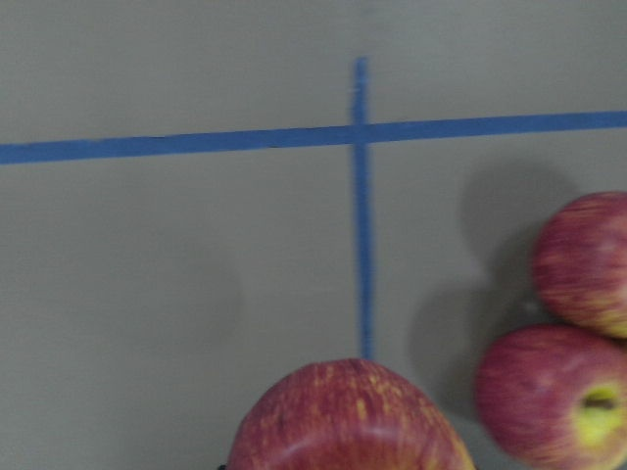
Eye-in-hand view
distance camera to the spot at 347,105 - 240 millimeters
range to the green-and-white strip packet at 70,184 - not in the image
